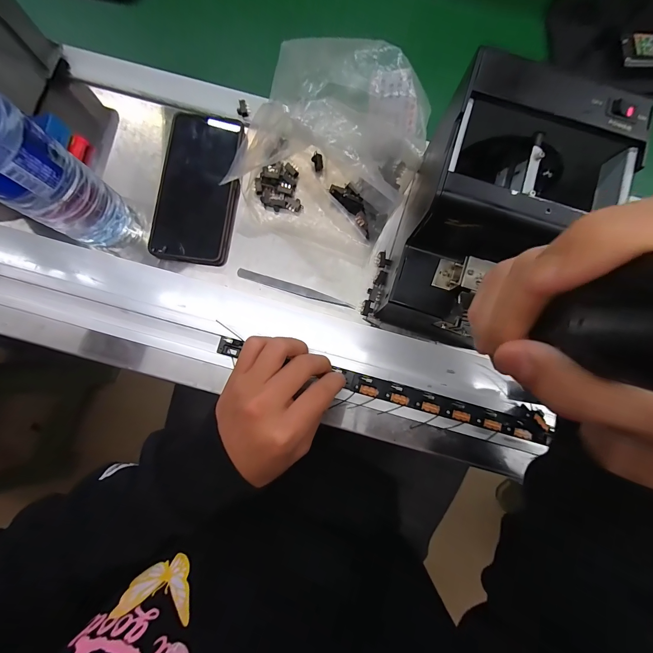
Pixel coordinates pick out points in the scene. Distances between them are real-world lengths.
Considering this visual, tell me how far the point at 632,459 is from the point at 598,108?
0.726 feet

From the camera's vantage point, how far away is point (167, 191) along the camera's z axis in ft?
1.111

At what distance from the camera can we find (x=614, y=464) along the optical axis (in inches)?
6.91

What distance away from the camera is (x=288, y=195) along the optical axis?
35.3 cm

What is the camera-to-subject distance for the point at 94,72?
38.8 centimetres

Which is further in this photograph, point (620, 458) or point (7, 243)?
point (7, 243)

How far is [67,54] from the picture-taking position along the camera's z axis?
0.367 m

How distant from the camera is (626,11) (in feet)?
1.215

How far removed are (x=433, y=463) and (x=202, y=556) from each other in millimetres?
289

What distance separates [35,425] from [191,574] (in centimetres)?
121.4

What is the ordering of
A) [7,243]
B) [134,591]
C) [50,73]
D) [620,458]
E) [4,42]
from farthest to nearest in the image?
1. [7,243]
2. [50,73]
3. [4,42]
4. [134,591]
5. [620,458]

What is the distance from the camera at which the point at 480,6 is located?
0.425 metres

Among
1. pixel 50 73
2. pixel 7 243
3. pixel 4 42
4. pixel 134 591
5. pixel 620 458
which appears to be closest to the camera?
pixel 620 458

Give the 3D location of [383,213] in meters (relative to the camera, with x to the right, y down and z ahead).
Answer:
(0.063, -0.126, 0.350)

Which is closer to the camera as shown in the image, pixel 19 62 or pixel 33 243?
pixel 19 62

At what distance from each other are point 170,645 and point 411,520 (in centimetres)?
29.5

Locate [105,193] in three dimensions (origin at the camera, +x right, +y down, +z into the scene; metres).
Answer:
(-0.218, -0.132, 0.311)

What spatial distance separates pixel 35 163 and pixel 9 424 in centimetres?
119.7

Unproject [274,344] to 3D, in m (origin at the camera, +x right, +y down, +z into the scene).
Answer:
(-0.041, 0.014, 0.247)

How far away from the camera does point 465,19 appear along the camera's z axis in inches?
16.82

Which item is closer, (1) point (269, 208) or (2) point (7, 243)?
(1) point (269, 208)

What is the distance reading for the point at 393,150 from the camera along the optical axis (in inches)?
13.60

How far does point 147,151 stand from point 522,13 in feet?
1.645
